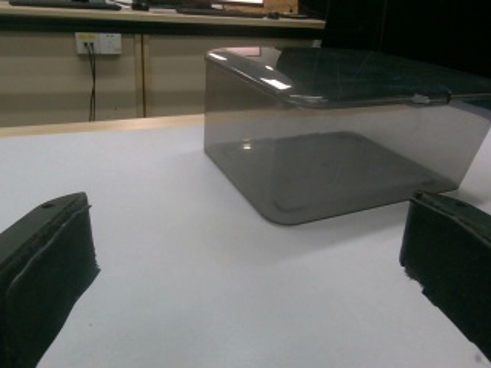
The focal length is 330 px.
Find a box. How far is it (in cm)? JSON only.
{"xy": [346, 128], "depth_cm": 22.3}
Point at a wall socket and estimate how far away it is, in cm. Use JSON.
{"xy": [106, 42], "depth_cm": 128.8}
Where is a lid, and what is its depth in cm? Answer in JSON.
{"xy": [322, 78], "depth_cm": 23.5}
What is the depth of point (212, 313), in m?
0.179
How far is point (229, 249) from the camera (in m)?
0.224
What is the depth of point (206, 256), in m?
0.216
